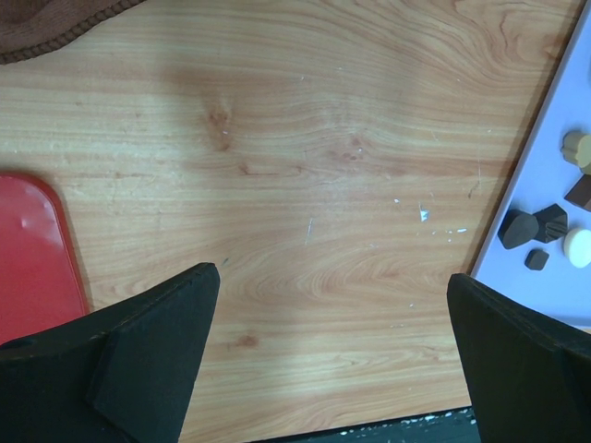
Q1. Rotating the image by a half turn, which half holds the red tray at 8,293, left or right?
(A) right (B) left
A1. A

Q2. Suppose a toy car drives from the red tray at 8,293 straight to the photo's left side. Does it have to cross the middle of the photo?
(A) yes (B) no
A2. B

